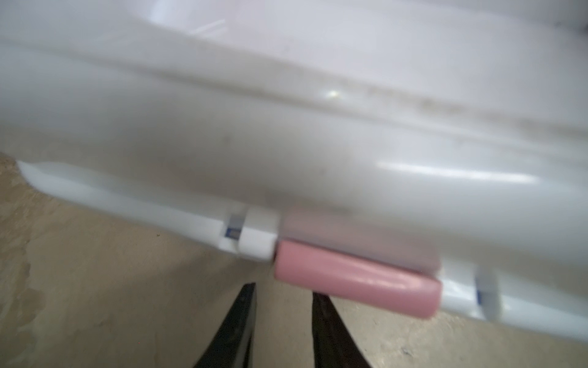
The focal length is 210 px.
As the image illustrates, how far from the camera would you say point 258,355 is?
0.12 m

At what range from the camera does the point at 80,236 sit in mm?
146

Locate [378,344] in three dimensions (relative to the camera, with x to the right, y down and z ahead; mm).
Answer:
(58, 94, 124)

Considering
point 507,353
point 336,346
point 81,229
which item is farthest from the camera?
point 81,229

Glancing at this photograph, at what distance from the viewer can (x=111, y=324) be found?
12.7cm

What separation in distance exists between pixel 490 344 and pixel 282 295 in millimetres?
129

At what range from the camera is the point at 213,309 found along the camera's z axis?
0.13m

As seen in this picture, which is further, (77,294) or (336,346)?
(77,294)

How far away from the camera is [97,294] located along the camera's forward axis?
0.436 feet

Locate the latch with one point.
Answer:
[353, 282]

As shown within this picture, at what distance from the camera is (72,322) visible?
0.418ft

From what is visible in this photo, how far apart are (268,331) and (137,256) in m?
0.10

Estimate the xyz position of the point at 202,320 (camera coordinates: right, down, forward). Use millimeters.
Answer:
(-50, 83, 128)

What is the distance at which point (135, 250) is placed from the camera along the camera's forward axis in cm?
14.2

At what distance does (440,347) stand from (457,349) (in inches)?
0.40

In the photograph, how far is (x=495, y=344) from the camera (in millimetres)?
125

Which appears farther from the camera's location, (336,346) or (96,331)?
(96,331)
